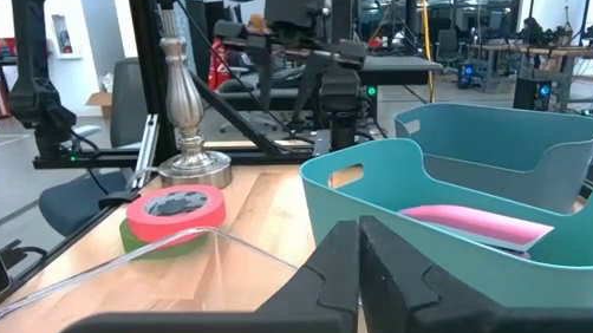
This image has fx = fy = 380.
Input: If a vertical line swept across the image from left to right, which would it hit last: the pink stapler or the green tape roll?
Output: the pink stapler
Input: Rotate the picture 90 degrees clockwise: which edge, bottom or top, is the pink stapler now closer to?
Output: bottom
